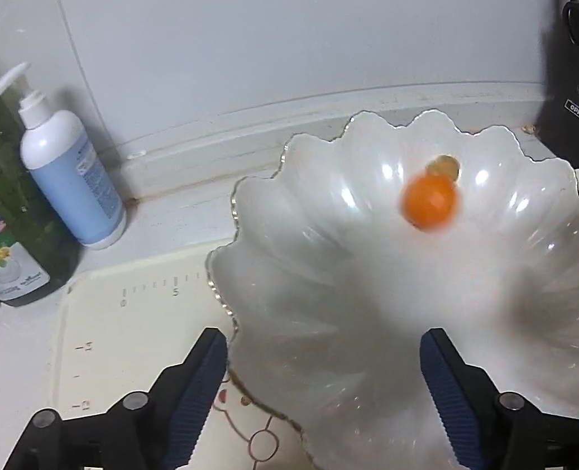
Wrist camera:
Q: I'd like the distance from the camera to the surface at (380,302). Use inches. Return JSON.
A: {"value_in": 9}
Q: How far from the camera would you say the surface at (563,166) is, in inches? Return JSON.
A: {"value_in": 8}
Q: I'd like the distance from the camera to the surface at (400,255). Use inches. Return JSON.
A: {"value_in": 10}
Q: Give me the range from the camera to the surface at (376,431). Use inches. Return JSON.
A: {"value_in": 6}
